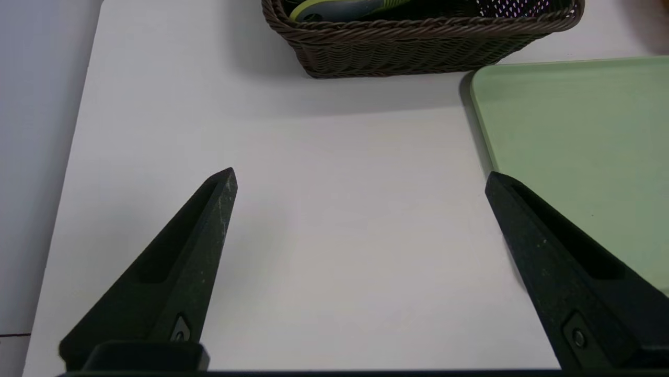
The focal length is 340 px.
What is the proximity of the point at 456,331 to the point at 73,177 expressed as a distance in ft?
1.272

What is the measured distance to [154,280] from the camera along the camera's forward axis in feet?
0.245

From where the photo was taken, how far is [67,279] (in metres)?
0.291

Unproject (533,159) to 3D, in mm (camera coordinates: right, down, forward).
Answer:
(214, -33, 357)

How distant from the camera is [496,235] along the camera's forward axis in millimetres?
324

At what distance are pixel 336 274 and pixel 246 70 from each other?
252mm

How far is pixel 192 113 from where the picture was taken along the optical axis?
362 mm

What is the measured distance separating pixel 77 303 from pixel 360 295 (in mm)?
243

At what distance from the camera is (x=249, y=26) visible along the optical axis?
1.362 feet

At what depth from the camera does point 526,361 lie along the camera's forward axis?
282 mm

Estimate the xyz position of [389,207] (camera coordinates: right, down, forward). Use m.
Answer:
(0.054, 0.016, 0.331)

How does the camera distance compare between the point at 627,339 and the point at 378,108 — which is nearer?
the point at 627,339

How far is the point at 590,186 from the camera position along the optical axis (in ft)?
1.140

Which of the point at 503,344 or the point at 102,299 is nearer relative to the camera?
the point at 102,299

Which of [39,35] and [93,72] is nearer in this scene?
[39,35]

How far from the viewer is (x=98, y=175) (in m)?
0.331

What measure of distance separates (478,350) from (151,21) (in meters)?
0.506
